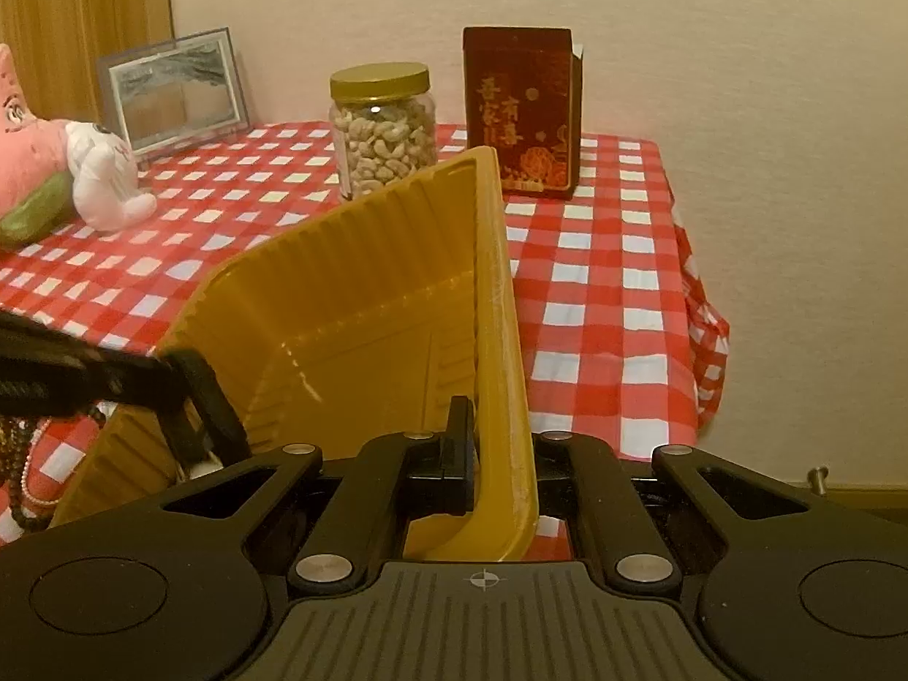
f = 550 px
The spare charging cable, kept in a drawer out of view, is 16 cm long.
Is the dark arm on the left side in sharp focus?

No, the dark arm on the left looks blurry.

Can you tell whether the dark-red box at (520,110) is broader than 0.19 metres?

no

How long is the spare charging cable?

16 cm

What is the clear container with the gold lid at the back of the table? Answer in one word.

Jar

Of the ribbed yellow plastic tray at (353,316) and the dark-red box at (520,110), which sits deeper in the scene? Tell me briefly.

The dark-red box lies farther out.

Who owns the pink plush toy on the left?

Can't tell from the photo

